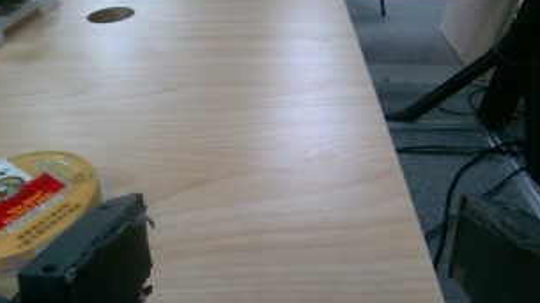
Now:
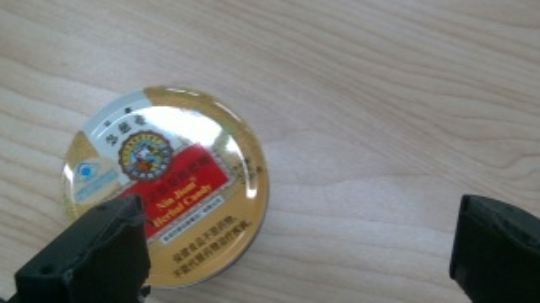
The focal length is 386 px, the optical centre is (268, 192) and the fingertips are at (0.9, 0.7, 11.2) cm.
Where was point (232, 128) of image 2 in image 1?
[71, 161]
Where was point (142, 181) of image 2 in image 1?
out of view
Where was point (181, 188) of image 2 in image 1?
[29, 198]
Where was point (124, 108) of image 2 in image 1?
out of view
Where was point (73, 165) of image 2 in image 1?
out of view
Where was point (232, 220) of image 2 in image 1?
[69, 205]
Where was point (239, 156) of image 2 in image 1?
[76, 172]
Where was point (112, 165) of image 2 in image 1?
out of view
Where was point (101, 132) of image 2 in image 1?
out of view
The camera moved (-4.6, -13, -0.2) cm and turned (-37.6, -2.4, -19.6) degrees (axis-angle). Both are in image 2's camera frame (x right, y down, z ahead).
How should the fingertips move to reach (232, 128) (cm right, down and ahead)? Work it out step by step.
Same point in image 1: (71, 161)
Lens distortion: small
Without the rotation = (71, 161) rotated by (37.6, 2.4, 19.6) degrees = (98, -252)
Disparity in y = -252 - 128 = -380 px
Pixels from centre = -252 - 192 = -444 px
Depth = (focal length * move down - pixels from centre * move ahead) / disparity = (386 * (-13) - (-444) * (-0.2)) / (-380) = (-5018 - 88.8) / (-380) = -5106.8 / (-380) = 13.4 cm
Right of the camera = (x - centre x) * depth / focal length = (232 - 268) * 13.4 / 386 = -1.2 cm
Down from the camera = (y - centre y) * depth / focal length = (128 - 192) * 13.4 / 386 = -2.2 cm
Offset = (right, down, depth) - fingertips = (-1.2, -2.2, 13.4) - (0.9, 0.7, 11.2) = (-2.1, -2.9, 2.2) cm
Would the fingertips close on that exact spot? no
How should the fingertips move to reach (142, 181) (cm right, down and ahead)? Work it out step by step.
Same point in image 1: out of view, so can't triangulate
Depth: about 12.8 cm
Right of the camera = (x - centre x) * depth / focal length = (142 - 268) * 12.8 / 386 = -4.2 cm
Down from the camera = (y - centre y) * depth / focal length = (181 - 192) * 12.8 / 386 = -0.4 cm
Offset = (right, down, depth) - fingertips = (-4.2, -0.4, 12.8) - (0.9, 0.7, 11.2) = (-5.1, -1.1, 1.6) cm
Would the fingertips close on that exact spot? no
